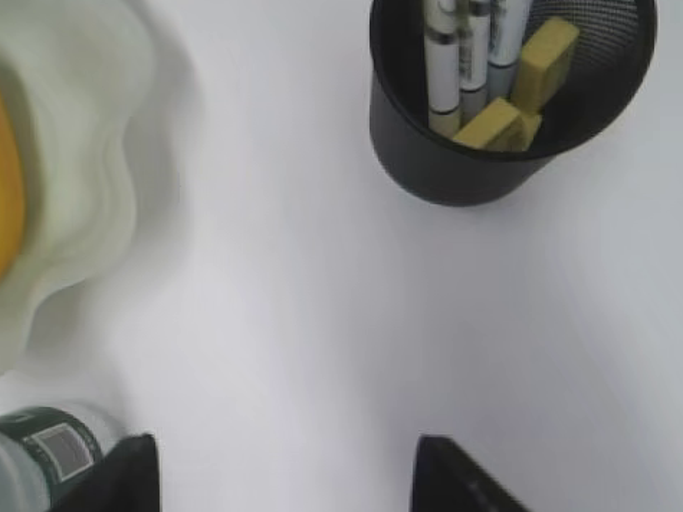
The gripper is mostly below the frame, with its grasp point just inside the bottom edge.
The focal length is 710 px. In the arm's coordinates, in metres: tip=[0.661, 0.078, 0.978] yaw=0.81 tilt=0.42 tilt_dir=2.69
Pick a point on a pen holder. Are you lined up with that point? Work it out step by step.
Pen holder: pixel (611, 10)
Where the gripper would land: (335, 388)
Gap right in the picture ≈ 0.087 m
Gap up in the picture ≈ 0.127 m
Picture right, in the arm's axes = (cos(yaw), sin(yaw)) = (cos(0.81), sin(0.81)) = (0.689, 0.724)
Picture up, in the arm's axes = (-sin(yaw), cos(yaw)) = (-0.724, 0.689)
Move = gap right × picture right + gap up × picture up = 0.087 × (0.689, 0.724) + 0.127 × (-0.724, 0.689) = (-0.032, 0.150) m
New position = tip + move = (0.661, 0.078) + (-0.032, 0.150) = (0.629, 0.228) m
Length of the move = √((-0.032)² + 0.150²) = 0.153 m
Lined up (within 0.02 m)? 0.153 ≥ 0.02, so no
